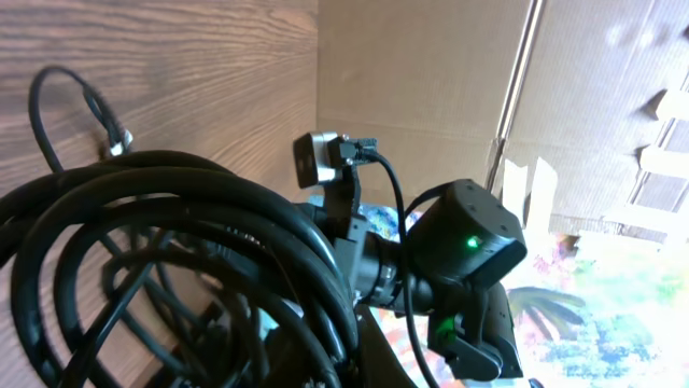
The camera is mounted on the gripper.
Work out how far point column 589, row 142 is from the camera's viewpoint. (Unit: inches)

It's about 29.8 in away.

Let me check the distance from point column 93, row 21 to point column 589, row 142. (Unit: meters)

About 0.876 m, straight-line.

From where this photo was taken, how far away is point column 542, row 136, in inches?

Its depth is about 30.4 in.

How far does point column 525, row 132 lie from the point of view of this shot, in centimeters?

Roughly 77.6 cm from the viewpoint.

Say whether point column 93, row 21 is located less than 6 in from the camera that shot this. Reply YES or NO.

NO

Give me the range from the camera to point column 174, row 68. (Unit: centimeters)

Depth: 35.0 cm.

